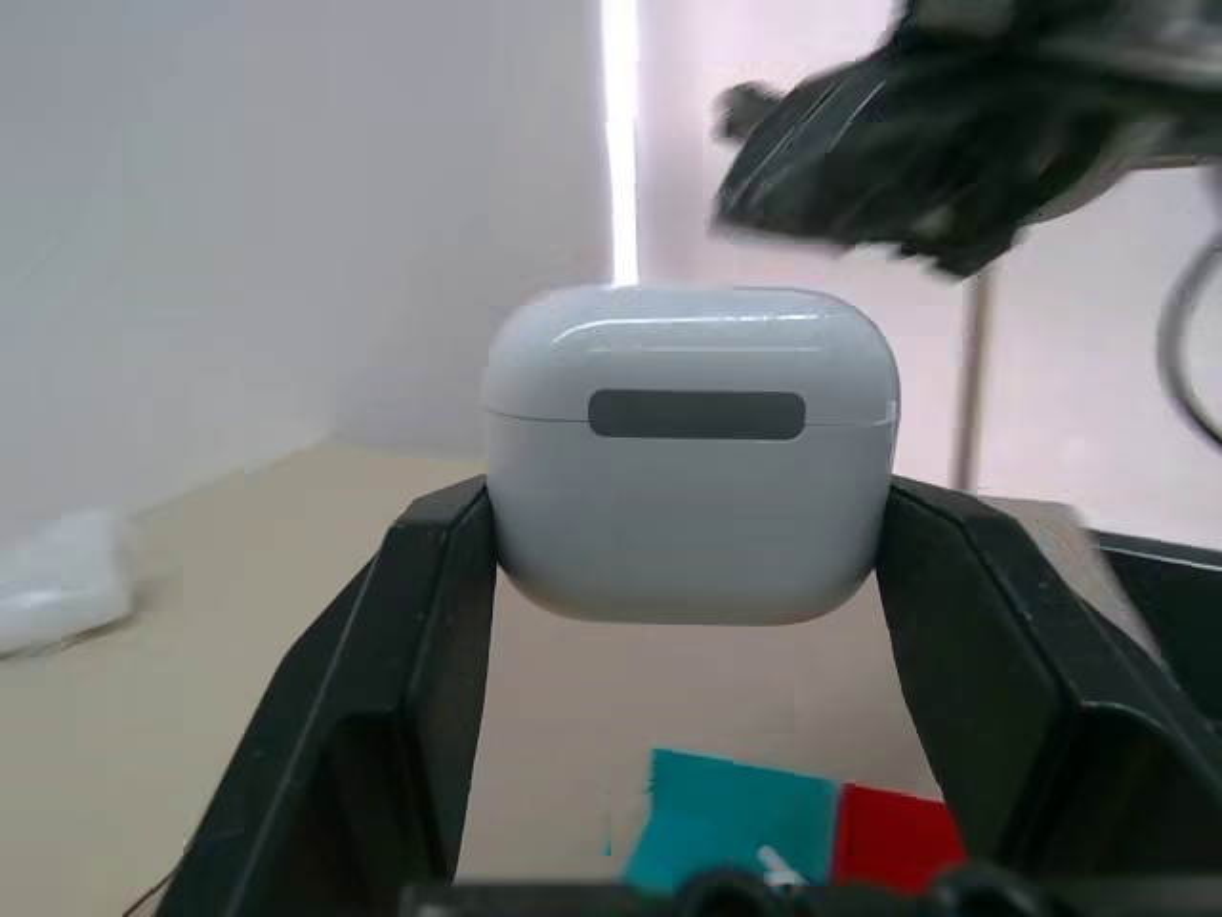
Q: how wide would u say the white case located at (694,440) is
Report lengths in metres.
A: That'd be about 0.047 m.
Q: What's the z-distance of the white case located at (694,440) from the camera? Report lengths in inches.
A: About 3.4 in.
